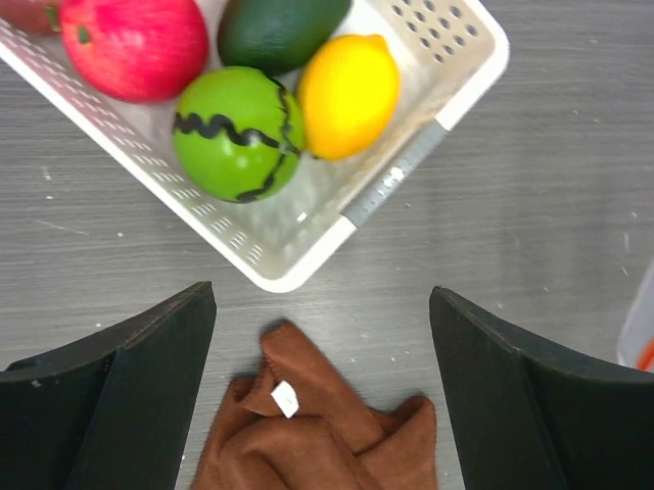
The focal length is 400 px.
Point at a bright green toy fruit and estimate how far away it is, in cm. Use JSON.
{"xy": [237, 128], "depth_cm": 21.6}
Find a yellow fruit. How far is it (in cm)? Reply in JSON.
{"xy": [348, 91], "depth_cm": 24.8}
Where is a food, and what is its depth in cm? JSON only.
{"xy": [271, 36], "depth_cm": 24.0}
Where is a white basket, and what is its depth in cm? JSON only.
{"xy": [448, 46], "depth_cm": 26.1}
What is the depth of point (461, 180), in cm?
32.8
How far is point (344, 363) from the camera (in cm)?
33.6
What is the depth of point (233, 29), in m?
0.240
